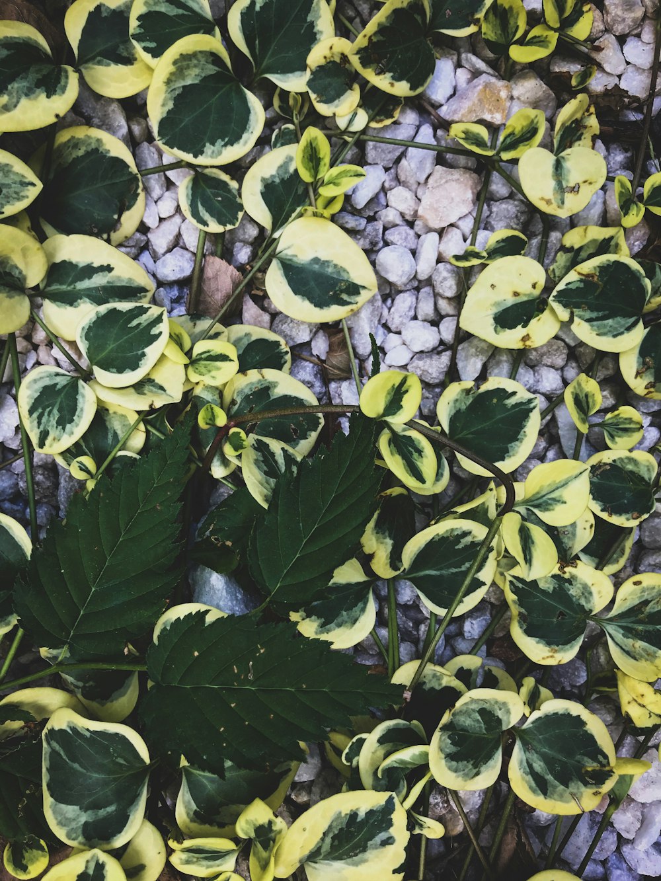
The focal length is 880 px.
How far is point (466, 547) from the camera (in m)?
0.335
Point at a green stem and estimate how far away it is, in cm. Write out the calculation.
Pixel: (25, 441)
Edges: (10, 333), (36, 542)
Span in pixels = sqrt((36 - 10)**2 + (542 - 333)**2) = 211 px
True span ~ 8.2 cm
Distance = focal length * true span / span in pixels = 880 * 8.2 / 211 = 34.2 cm
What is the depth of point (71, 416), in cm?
33.5
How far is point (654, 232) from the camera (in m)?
0.360
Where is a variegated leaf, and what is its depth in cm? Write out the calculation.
Pixel: (92, 780)
Edges: (75, 713), (107, 848)
Span in pixels = sqrt((107 - 75)**2 + (848 - 713)**2) = 139 px
True span ~ 4.9 cm
Distance = focal length * true span / span in pixels = 880 * 4.9 / 139 = 31.0 cm
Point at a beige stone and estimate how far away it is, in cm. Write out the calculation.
Pixel: (480, 101)
Edges: (441, 114), (511, 92)
Span in pixels = sqrt((511 - 441)**2 + (114 - 92)**2) = 73 px
True span ~ 2.9 cm
Distance = focal length * true span / span in pixels = 880 * 2.9 / 73 = 35.0 cm
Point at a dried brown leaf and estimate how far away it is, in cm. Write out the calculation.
Pixel: (216, 285)
Edges: (209, 317), (223, 260)
Span in pixels = sqrt((223 - 209)**2 + (317 - 260)**2) = 59 px
True span ~ 2.4 cm
Distance = focal length * true span / span in pixels = 880 * 2.4 / 59 = 35.8 cm
